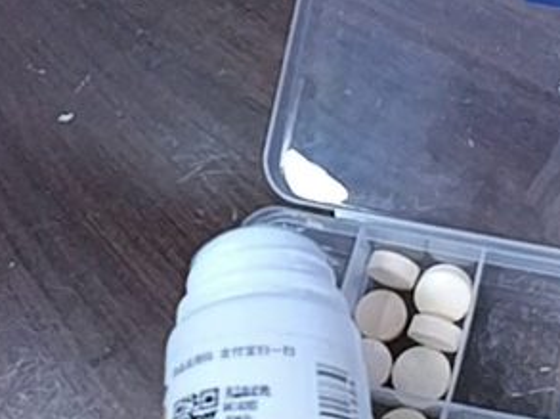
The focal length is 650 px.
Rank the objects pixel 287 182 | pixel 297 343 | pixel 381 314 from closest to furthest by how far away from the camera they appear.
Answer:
pixel 297 343 < pixel 381 314 < pixel 287 182

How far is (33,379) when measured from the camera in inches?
6.02

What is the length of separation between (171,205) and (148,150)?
0.02 metres

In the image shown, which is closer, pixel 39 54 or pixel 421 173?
pixel 421 173

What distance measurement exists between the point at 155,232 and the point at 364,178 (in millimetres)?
54

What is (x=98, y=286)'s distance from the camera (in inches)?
6.33

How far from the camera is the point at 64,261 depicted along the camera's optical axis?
0.545 feet

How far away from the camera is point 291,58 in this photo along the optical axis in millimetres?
150

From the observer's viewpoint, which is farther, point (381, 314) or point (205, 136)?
point (205, 136)

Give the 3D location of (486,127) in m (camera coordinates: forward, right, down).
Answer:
(0.156, 0.052, -0.020)

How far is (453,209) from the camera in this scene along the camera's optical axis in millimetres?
148

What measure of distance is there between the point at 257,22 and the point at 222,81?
0.02 m

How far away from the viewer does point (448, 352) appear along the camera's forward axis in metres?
0.13

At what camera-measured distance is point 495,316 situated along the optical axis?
134mm

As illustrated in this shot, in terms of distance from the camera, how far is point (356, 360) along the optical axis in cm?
9.6

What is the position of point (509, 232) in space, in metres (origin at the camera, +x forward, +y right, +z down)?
(0.143, 0.052, 0.006)

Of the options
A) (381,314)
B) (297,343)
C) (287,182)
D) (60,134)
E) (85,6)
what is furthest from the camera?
(85,6)

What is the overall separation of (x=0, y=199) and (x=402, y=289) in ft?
0.39

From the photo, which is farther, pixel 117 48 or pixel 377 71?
pixel 117 48

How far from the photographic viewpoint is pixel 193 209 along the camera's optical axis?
165 millimetres

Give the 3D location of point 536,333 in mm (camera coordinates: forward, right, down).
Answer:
(130, 54, 28)

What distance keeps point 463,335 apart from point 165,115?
3.96 inches
